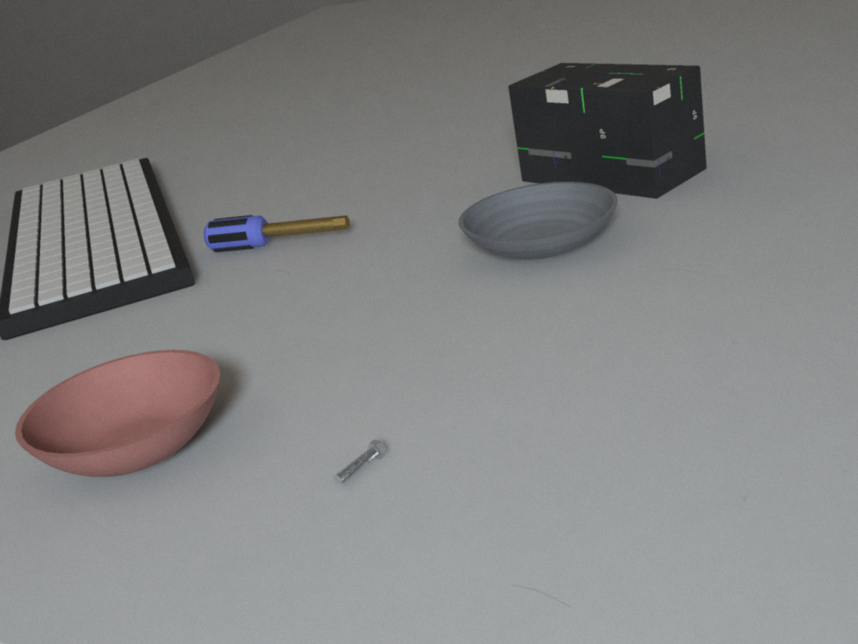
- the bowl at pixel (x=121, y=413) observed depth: 52.9 centimeters
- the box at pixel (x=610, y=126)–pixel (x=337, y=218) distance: 20.0 centimeters
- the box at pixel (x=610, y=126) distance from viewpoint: 68.8 centimeters
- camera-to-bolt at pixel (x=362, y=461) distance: 44.9 centimeters
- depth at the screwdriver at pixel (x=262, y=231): 73.3 centimeters
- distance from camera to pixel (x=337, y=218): 72.0 centimeters
